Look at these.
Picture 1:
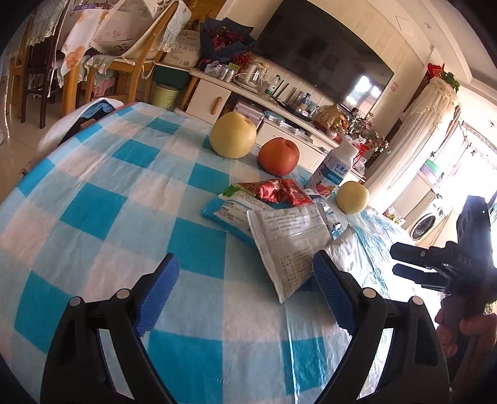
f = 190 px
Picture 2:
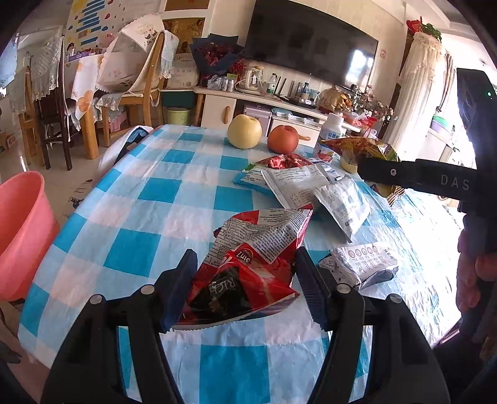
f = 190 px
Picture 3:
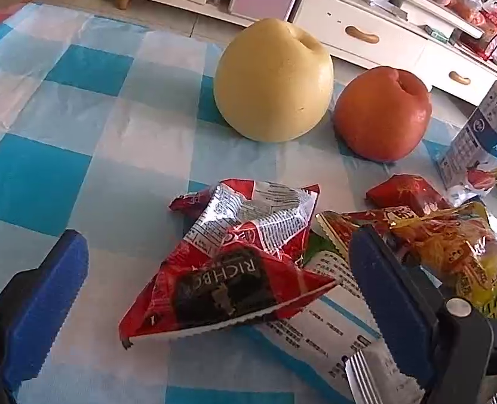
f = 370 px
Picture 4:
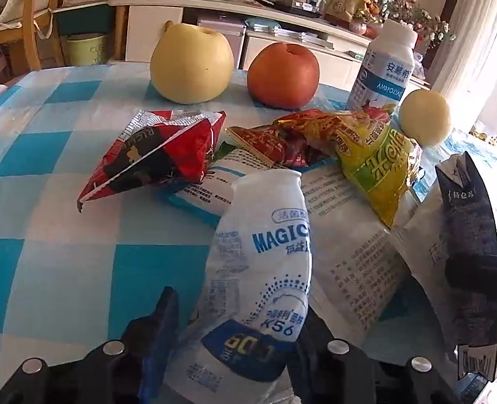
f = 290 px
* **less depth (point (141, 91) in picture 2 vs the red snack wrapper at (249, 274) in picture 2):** the red snack wrapper at (249, 274) in picture 2
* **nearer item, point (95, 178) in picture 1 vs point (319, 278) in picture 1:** point (319, 278) in picture 1
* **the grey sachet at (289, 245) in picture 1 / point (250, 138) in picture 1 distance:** 19.1 centimetres
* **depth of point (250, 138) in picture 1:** 30.1 centimetres
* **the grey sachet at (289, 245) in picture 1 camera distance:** 18.8 centimetres
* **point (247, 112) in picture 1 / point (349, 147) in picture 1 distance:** 107.9 centimetres
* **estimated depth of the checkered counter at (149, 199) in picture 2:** 24.2 centimetres
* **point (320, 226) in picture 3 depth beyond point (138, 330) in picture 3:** 7.7 centimetres
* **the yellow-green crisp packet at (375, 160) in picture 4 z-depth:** 15.7 centimetres
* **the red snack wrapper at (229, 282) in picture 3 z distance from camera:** 12.8 centimetres
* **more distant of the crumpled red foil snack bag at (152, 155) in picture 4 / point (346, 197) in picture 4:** point (346, 197) in picture 4
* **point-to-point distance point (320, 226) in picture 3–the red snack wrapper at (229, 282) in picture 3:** 8.8 centimetres
